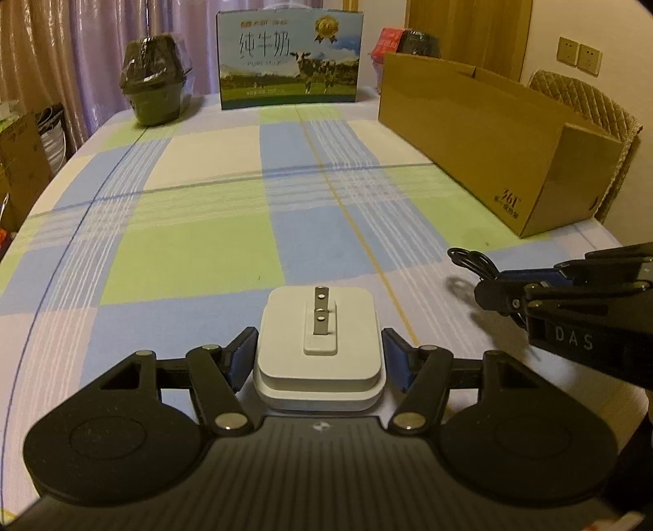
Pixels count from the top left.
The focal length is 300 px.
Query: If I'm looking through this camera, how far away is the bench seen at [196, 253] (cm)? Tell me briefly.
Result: About 23.4 cm.
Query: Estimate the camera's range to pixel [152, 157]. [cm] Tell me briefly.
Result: I'd say 37.0 cm.
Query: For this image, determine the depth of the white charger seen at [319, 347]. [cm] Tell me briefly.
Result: 12.6 cm from the camera.
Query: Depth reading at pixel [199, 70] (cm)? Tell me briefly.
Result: I'd say 118.6 cm.
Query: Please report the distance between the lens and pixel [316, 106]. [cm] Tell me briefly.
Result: It's roughly 54.1 cm from the lens.
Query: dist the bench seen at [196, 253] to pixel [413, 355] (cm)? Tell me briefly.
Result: About 19.0 cm.
